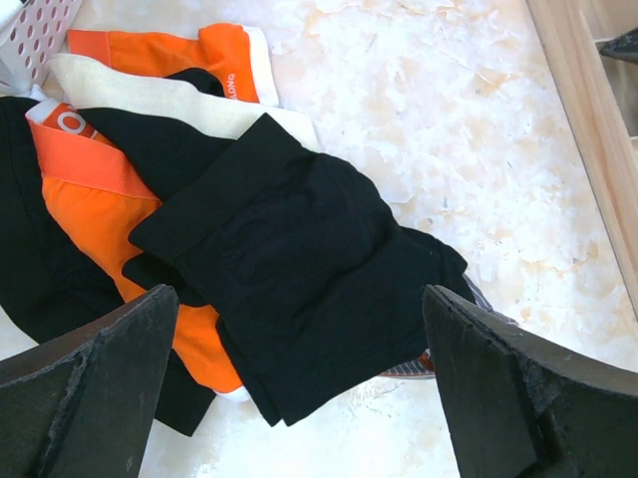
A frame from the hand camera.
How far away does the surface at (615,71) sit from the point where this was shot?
19.9 inches
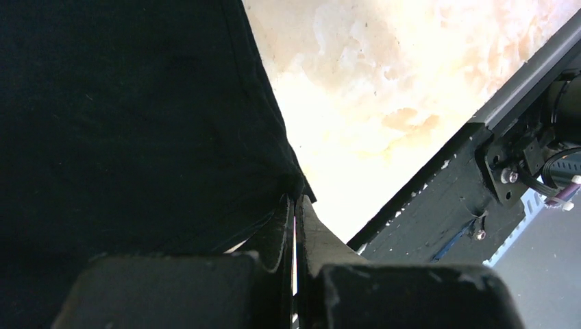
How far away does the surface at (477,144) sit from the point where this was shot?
9.2 inches
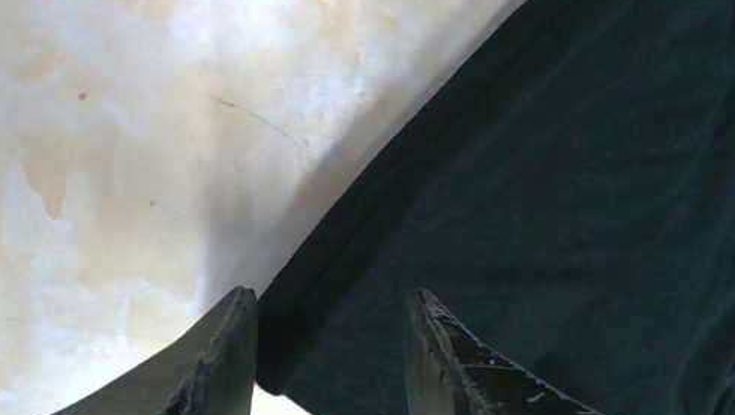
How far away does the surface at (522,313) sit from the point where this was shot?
7.6 inches
